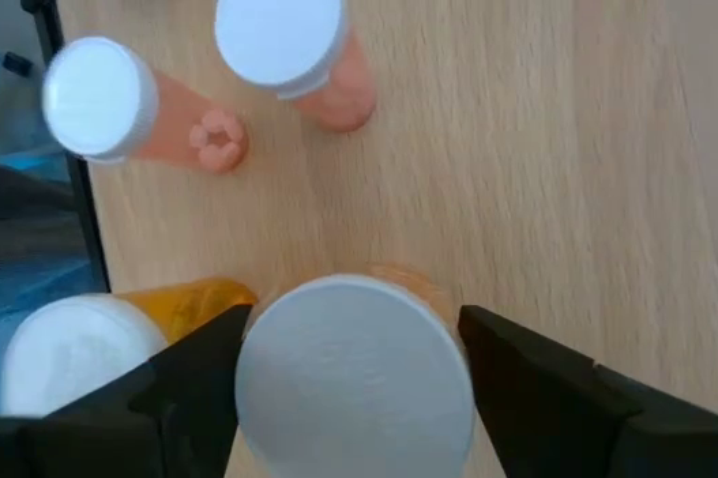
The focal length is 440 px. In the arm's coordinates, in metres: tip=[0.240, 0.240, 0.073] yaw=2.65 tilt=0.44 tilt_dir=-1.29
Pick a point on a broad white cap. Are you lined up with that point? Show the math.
Broad white cap: pixel (354, 381)
Going straight down, the gripper lands at: (360, 317)
Offset right in the image ≈ 0.006 m
Offset up in the image ≈ -0.006 m
Image right, in the arm's axes = (cos(yaw), sin(yaw)) = (cos(2.65), sin(2.65)) = (-0.882, 0.472)
Image up, in the arm's axes = (-sin(yaw), cos(yaw)) = (-0.472, -0.882)
Move = offset right × image right + offset up × image up = 0.006 × (-0.882, 0.472) + (-0.006) × (-0.472, -0.882) = (-0.002, 0.008) m
New position = tip + move = (0.240, 0.240) + (-0.002, 0.008) = (0.238, 0.248) m
Length of the move = √((-0.002)² + 0.008²) = 0.008 m
Lined up (within 0.02 m)? 0.008 < 0.02, so yes
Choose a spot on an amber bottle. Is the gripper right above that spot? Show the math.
Amber bottle: pixel (109, 347)
Going straight down, the gripper lands at: (360, 317)
Offset right in the image ≈ -0.052 m
Offset up in the image ≈ -0.005 m
Image right, in the arm's axes = (cos(yaw), sin(yaw)) = (cos(2.65), sin(2.65)) = (-0.882, 0.472)
Image up, in the arm's axes = (-sin(yaw), cos(yaw)) = (-0.472, -0.882)
Move = offset right × image right + offset up × image up = -0.052 × (-0.882, 0.472) + (-0.005) × (-0.472, -0.882) = (0.048, -0.020) m
New position = tip + move = (0.240, 0.240) + (0.048, -0.020) = (0.288, 0.220) m
Length of the move = √(0.048² + (-0.020)²) = 0.052 m
Lined up (within 0.02 m)? 0.052 ≥ 0.02, so no
